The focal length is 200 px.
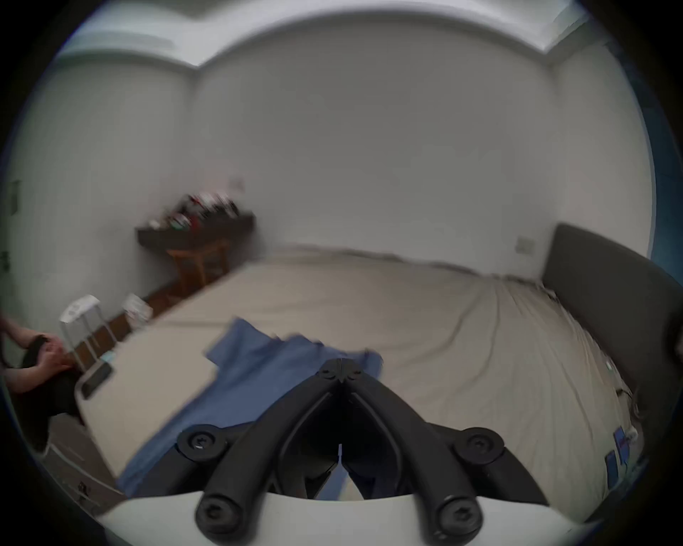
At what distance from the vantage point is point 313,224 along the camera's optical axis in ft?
4.364

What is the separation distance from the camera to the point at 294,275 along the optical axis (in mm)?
959

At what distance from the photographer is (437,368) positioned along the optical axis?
461 mm

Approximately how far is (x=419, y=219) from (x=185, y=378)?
131.0 cm

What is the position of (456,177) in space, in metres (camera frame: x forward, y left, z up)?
(0.991, -0.684, 0.576)

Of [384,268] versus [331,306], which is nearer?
[331,306]

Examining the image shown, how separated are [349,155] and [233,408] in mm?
1304

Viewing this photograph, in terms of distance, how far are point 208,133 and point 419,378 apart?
2141mm

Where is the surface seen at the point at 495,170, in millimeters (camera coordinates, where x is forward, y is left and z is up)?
(897, -945, 633)

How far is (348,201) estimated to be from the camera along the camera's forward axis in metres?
1.216

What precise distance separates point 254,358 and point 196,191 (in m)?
1.777

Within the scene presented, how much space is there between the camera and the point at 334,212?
4.152 feet

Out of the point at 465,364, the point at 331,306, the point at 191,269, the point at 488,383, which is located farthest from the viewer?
the point at 191,269

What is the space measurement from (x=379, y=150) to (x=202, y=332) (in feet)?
4.104

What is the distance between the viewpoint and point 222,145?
4.066 feet

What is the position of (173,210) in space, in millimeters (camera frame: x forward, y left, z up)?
(1017, 1147, 428)

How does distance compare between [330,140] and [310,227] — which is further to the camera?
[310,227]

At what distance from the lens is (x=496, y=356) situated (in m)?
0.482

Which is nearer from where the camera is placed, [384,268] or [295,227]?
[384,268]

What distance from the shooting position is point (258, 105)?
1067 mm

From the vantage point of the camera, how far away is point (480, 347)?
1.711 ft

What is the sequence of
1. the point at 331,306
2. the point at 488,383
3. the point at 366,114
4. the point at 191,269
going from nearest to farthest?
the point at 488,383 → the point at 331,306 → the point at 366,114 → the point at 191,269

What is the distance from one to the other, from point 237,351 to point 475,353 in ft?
2.282
